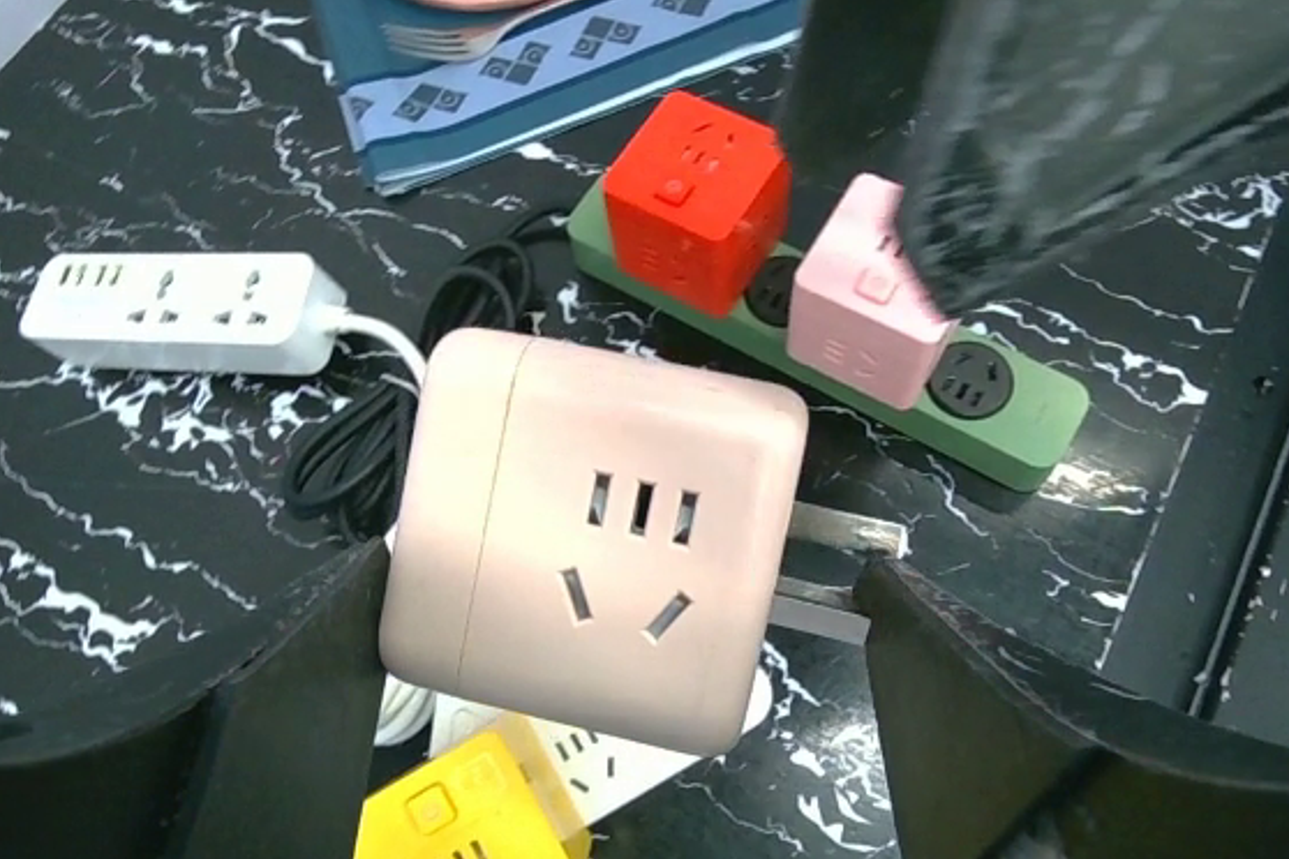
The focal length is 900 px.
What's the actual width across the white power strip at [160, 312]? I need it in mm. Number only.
56
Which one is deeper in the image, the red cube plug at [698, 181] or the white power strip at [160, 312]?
white power strip
